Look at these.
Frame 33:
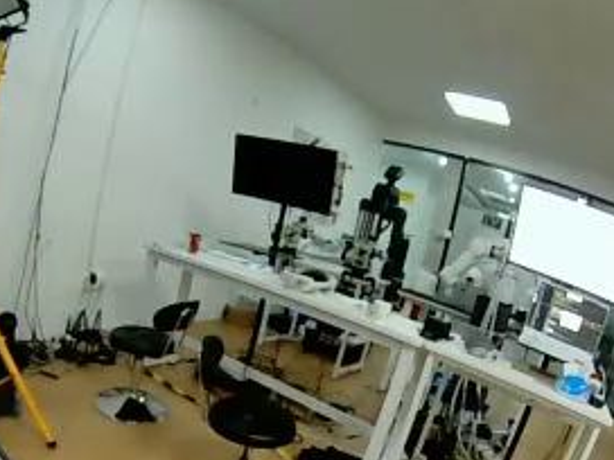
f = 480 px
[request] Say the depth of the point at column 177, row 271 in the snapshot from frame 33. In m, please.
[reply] About 3.47 m
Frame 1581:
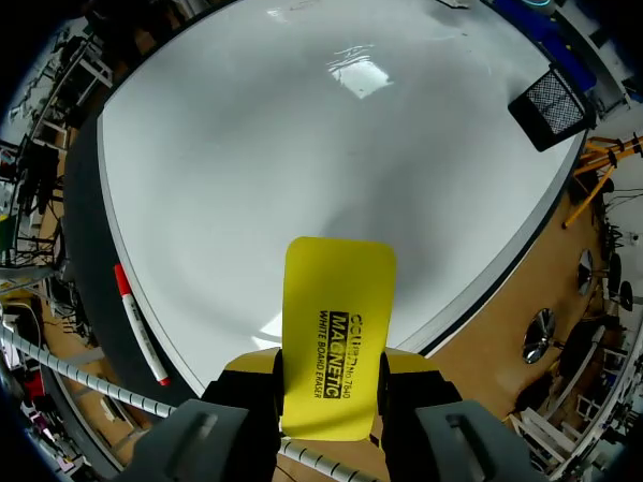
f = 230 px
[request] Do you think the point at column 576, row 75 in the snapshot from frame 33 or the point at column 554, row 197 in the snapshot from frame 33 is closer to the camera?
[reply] The point at column 554, row 197 in the snapshot from frame 33
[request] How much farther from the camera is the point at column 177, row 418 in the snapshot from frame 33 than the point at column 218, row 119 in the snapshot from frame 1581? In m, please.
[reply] 1.94 m
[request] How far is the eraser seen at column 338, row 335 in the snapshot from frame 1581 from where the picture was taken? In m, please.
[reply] About 0.10 m
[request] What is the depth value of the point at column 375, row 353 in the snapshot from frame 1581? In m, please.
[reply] About 0.09 m
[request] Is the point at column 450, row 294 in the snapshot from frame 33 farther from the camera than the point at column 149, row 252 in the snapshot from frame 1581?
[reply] Yep
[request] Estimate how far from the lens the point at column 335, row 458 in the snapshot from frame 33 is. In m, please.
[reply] About 1.99 m
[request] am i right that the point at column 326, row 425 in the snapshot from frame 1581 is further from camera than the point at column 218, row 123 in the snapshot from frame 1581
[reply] Nope
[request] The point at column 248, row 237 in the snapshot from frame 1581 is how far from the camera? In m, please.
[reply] About 0.17 m
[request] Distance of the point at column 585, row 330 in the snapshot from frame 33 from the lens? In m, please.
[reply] About 1.79 m
